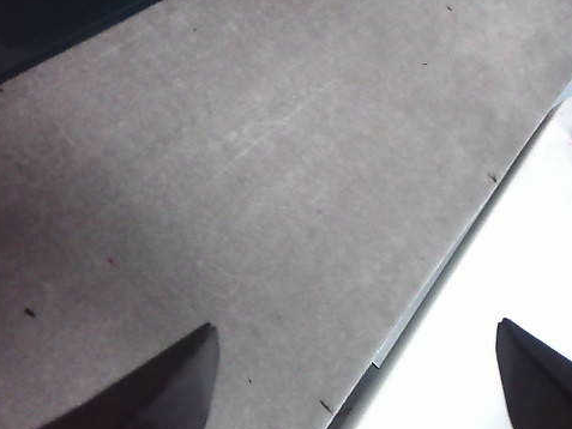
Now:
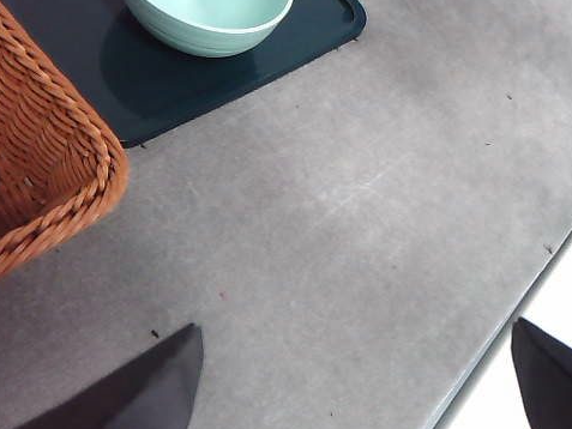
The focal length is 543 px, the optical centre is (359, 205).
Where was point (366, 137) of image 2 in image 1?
[282, 63]
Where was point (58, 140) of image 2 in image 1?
out of view
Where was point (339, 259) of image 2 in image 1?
[255, 207]
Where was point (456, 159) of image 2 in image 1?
[389, 84]
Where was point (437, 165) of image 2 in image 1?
[367, 92]
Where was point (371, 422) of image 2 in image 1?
[297, 384]
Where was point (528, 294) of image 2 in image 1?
[472, 228]
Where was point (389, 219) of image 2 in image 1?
[312, 158]
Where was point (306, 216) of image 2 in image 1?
[212, 160]
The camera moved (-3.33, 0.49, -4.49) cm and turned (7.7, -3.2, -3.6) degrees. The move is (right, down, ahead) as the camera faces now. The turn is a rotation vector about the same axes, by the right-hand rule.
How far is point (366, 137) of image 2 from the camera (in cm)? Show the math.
In image 1: (282, 63)
Lens distortion: small
Without the rotation = (282, 63) rotated by (-7.7, 3.2, 3.6) degrees = (321, 136)
Parallax in x = 321 - 366 = -45 px
Pixels from centre = 321 - 359 = -38 px
Depth = (focal length * move right - pixels from centre * move ahead) / parallax = (543 * (-3.33) - (-38) * (-4.49)) / (-45) = (-1808.19 - 170.62) / (-45) = -1978.81 / (-45) = 44.0 cm
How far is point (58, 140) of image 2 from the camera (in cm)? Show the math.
In image 1: out of view, so can't triangulate
Depth by eye: about 28.6 cm
